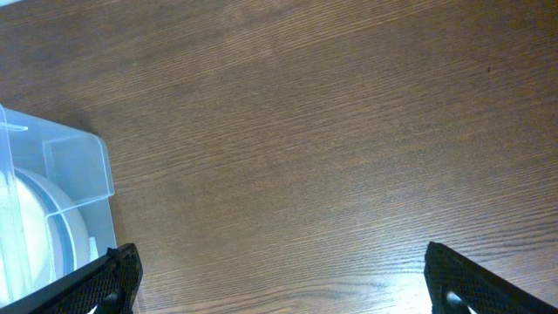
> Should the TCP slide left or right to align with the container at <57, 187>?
left
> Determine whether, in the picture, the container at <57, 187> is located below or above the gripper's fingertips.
above
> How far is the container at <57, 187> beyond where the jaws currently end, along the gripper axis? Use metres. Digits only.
0.184
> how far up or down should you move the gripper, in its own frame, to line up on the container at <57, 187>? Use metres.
0.084 down
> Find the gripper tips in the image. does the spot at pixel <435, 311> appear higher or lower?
lower
